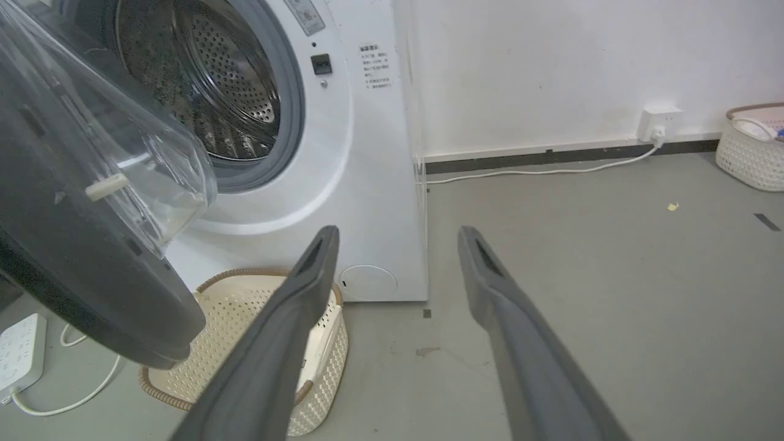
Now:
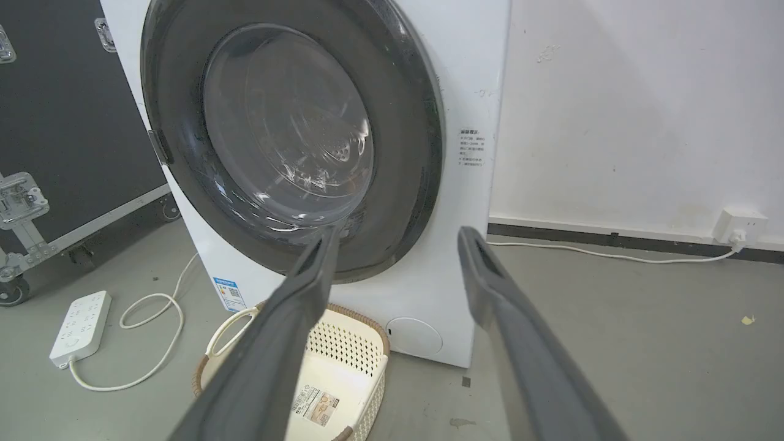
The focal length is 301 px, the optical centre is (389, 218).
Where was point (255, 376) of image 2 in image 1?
on the gripper
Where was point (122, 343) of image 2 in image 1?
[66, 362]
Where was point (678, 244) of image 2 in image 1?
[607, 150]
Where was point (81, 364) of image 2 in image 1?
[26, 394]
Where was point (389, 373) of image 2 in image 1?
[350, 322]
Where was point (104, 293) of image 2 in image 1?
[36, 315]
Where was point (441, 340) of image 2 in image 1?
[395, 280]
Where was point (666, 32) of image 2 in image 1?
out of view
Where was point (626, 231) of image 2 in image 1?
[559, 146]
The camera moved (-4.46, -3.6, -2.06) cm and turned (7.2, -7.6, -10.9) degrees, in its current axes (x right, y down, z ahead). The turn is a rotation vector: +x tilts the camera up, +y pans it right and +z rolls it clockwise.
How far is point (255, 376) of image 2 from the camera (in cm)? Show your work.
In image 1: it moves with the camera, so can't triangulate
Estimated depth ~ 6.1 cm
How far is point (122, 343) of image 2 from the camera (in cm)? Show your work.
In image 1: (66, 362)
Lens distortion: too large to triangulate
Estimated depth ~ 73.9 cm
